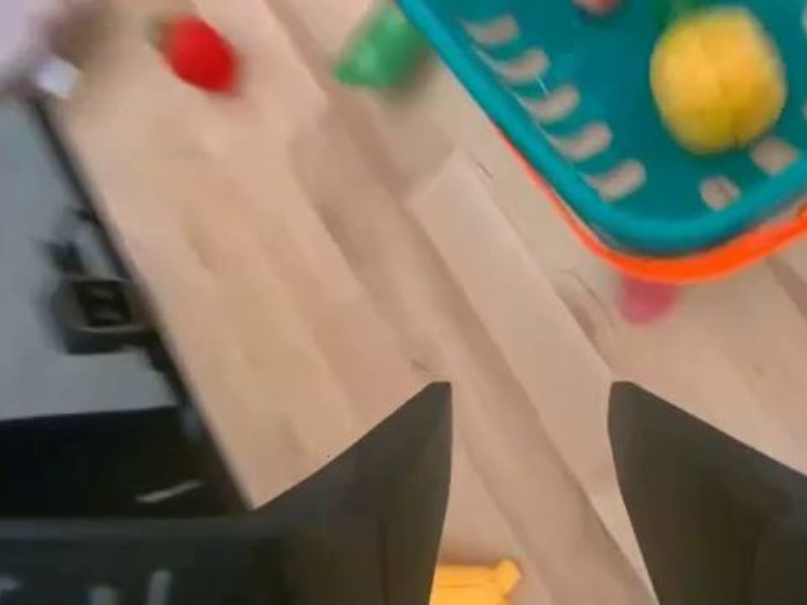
Copying the photo's arrangement of the yellow chunk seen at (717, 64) and the strawberry seen at (197, 51) onto a shelf, which side would the yellow chunk occupy, left or right? Format: JSON Answer: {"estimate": "right"}
The yellow chunk lands on which side, right or left, if the image is flipped side-to-side? Format: JSON Answer: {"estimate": "left"}
If you read the photo like a line of Hebrew text, does the basket seen at (548, 64) come after or before the middle? Format: JSON Answer: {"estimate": "before"}
